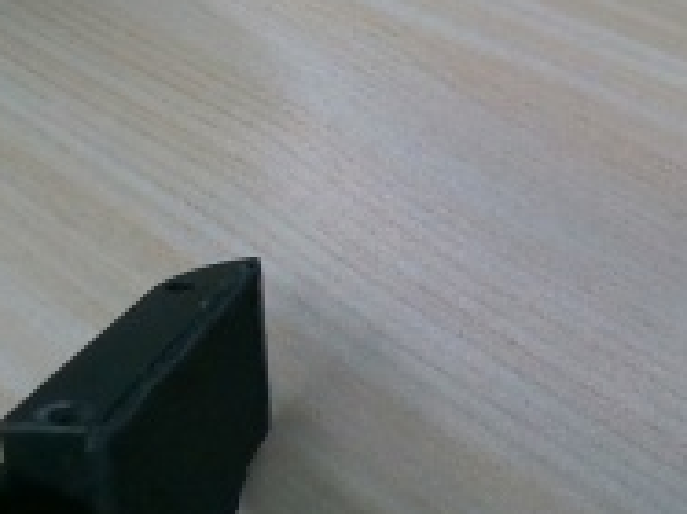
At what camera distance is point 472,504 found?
0.331 ft

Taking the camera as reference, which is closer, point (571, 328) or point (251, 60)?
point (571, 328)

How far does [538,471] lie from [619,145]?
0.053 metres

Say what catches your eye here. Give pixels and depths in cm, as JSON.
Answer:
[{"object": "wooden table", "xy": [600, 42], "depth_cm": 13.0}]

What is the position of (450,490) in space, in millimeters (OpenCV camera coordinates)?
(14, 30, 102)

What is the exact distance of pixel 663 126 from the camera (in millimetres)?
121

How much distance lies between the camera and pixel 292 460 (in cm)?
10.8

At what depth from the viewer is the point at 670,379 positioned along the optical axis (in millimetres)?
103

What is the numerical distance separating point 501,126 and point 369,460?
2.20 inches

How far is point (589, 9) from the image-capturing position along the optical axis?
0.134 meters

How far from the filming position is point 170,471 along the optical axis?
72 millimetres

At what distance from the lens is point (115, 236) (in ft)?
0.418

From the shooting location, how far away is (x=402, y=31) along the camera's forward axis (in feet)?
0.452

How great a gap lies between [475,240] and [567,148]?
0.022 meters

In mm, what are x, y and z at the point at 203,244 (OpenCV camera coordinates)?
(-20, -2, 124)

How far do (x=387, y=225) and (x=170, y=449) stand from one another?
2.27 inches

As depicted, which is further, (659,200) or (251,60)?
(251,60)
